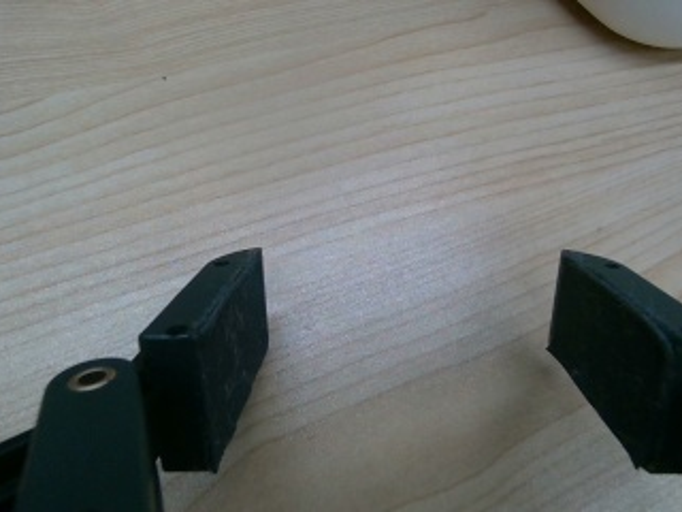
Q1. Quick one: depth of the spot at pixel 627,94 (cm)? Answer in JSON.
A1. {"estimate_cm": 15.6}

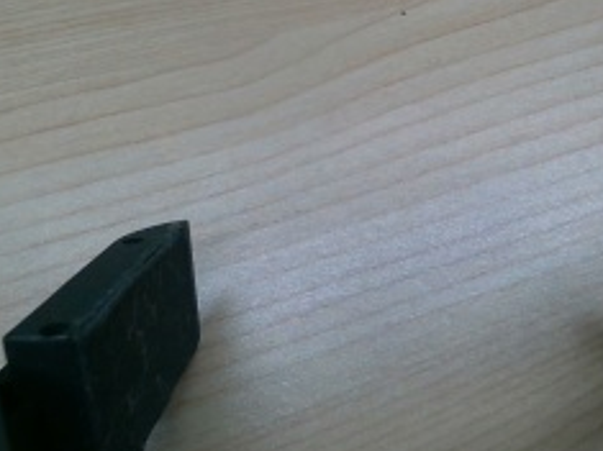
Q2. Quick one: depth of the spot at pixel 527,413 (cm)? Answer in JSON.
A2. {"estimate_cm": 9.2}

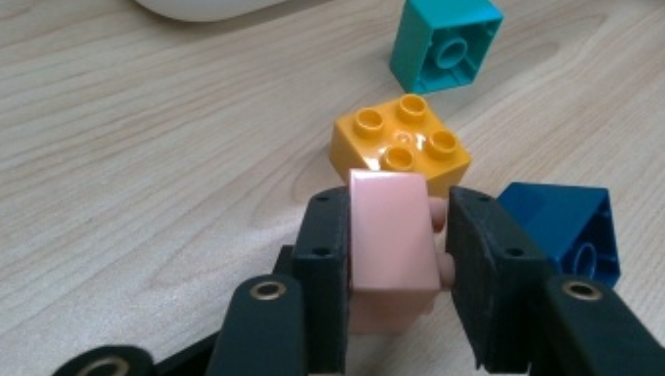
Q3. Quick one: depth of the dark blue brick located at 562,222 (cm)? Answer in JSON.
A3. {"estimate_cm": 10.8}

